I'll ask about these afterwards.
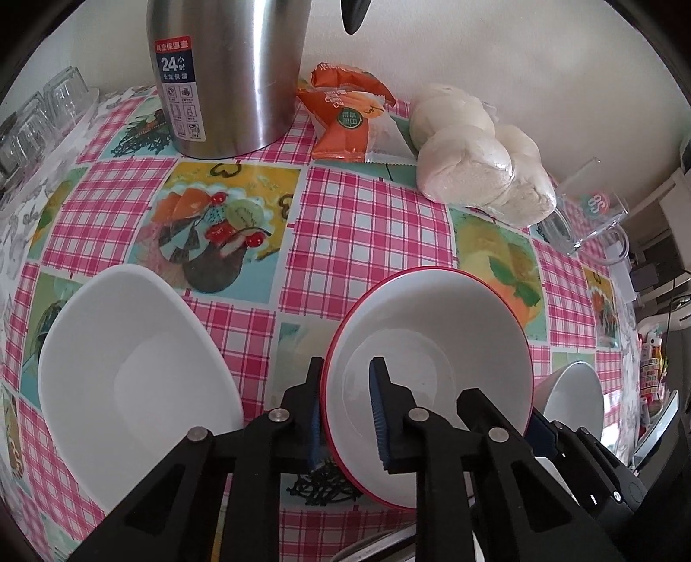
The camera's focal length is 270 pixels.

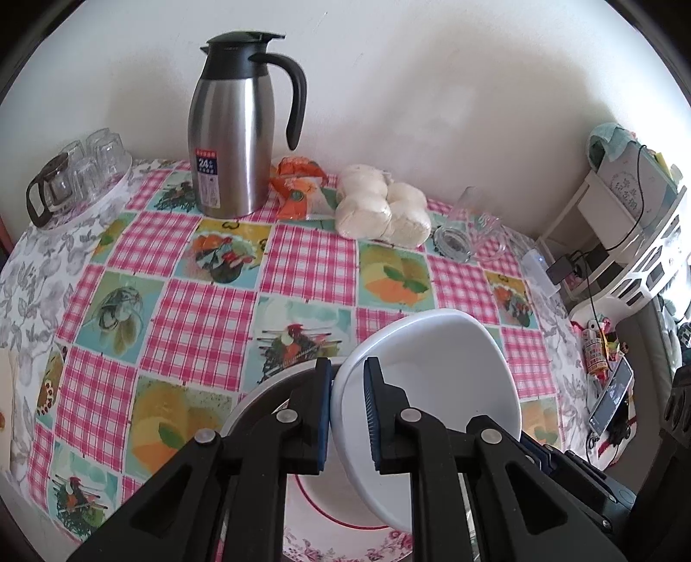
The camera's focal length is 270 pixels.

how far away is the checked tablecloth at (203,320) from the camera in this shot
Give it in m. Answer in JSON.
{"answer_m": 0.276}
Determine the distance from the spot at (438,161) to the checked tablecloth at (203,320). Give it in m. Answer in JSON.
{"answer_m": 0.534}
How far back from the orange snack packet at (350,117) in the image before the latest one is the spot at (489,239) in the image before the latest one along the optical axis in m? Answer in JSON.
{"answer_m": 0.043}
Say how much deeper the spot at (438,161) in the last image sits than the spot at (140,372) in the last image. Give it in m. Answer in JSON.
{"answer_m": 0.275}
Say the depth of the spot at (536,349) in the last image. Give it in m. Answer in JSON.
{"answer_m": 0.375}
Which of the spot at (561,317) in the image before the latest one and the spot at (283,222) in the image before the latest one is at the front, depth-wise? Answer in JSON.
{"answer": "spot at (283,222) in the image before the latest one"}
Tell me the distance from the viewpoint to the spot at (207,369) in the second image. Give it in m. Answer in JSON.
{"answer_m": 0.248}
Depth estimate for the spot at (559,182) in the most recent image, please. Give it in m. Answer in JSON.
{"answer_m": 0.483}
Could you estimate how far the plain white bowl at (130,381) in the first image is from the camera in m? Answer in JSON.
{"answer_m": 0.122}
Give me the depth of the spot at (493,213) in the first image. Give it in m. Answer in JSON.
{"answer_m": 0.217}
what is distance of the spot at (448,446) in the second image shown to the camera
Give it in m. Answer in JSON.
{"answer_m": 0.063}
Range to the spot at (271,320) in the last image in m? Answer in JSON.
{"answer_m": 0.298}
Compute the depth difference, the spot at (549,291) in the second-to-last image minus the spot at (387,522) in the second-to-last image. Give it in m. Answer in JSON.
{"answer_m": 0.088}
